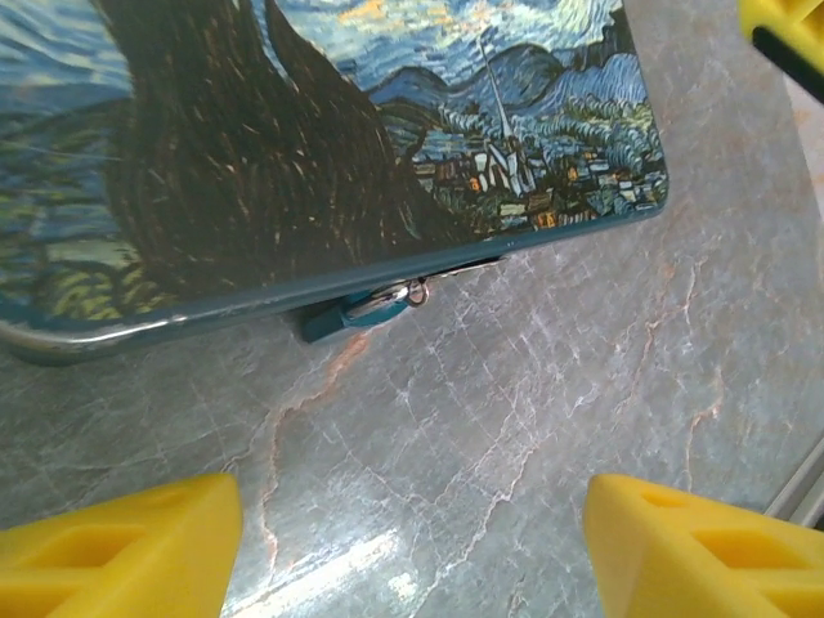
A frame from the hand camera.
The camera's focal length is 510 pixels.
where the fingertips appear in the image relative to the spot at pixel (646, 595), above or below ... Above.
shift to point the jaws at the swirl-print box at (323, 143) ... Left 1 cm, then up 6 cm.
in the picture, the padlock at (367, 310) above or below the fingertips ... Above.
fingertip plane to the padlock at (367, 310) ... 5 cm.
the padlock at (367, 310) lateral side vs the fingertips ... Left.
